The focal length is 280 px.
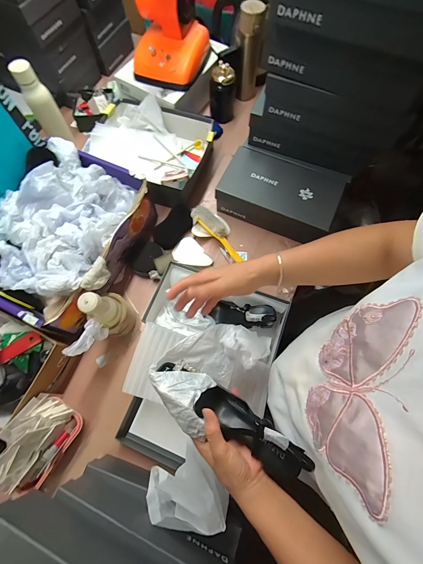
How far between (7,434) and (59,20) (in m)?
1.023

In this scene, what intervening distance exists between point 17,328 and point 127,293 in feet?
0.850

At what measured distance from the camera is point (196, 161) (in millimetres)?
836

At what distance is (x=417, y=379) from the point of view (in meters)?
0.226

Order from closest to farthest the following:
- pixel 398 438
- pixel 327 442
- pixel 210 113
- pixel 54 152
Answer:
pixel 398 438 → pixel 327 442 → pixel 54 152 → pixel 210 113

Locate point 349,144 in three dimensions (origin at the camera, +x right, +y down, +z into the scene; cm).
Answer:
(31.9, -31.8, 64.3)

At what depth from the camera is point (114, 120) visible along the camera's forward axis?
2.743ft

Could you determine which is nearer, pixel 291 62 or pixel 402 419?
pixel 402 419

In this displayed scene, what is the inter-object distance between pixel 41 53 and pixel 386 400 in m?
1.111

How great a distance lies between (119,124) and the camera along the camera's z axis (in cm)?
83.6

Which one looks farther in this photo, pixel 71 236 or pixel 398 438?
pixel 71 236

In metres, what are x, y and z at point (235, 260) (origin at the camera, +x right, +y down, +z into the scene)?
(0.062, -0.056, 0.729)

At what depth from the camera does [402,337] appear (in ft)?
0.811

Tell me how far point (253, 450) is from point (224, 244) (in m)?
0.489

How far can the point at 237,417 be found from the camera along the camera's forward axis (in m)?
0.421

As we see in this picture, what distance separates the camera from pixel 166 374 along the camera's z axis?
0.402 metres

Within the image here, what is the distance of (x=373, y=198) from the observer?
126.2cm

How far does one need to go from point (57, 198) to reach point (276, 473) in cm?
66.8

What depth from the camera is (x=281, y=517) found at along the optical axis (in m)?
0.348

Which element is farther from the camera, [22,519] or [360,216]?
[360,216]

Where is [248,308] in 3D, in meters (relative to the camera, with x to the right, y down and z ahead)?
(0.084, 0.060, 0.624)

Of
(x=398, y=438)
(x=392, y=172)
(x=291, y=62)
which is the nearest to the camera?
(x=398, y=438)

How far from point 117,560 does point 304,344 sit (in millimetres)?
385
